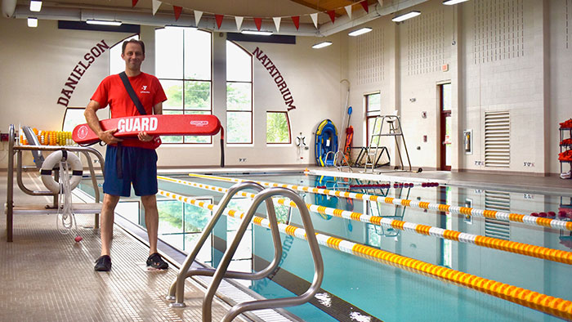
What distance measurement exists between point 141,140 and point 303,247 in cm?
206

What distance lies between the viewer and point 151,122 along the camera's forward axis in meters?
2.99

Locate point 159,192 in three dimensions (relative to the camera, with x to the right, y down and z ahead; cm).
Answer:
(-235, 59, 955)

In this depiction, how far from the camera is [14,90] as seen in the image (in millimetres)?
16234

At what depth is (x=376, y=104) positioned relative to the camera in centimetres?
1869

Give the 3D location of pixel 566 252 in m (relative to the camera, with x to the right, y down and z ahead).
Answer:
(2.15, 0.70, 3.92)

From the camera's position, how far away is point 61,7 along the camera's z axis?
15.0 metres

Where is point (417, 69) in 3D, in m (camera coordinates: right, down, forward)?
(4.23, -2.94, 16.53)

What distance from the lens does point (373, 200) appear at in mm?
7871

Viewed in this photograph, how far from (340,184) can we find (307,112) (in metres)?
8.81

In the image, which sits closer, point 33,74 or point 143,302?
point 143,302

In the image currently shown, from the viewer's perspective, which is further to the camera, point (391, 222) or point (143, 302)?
point (391, 222)

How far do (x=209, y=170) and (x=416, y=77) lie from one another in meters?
7.25

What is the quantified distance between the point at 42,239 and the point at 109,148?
1600mm

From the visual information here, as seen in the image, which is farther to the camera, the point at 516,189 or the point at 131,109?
the point at 516,189

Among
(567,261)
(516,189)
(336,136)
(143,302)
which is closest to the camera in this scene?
(143,302)

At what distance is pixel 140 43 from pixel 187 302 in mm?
1671

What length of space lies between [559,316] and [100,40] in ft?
56.7

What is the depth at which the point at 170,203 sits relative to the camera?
8078mm

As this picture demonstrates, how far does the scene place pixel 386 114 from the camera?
17781mm

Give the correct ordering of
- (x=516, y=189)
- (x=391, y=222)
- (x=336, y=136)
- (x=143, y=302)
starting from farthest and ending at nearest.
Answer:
(x=336, y=136) > (x=516, y=189) > (x=391, y=222) > (x=143, y=302)

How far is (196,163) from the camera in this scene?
18.3 metres

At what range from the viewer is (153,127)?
2986 mm
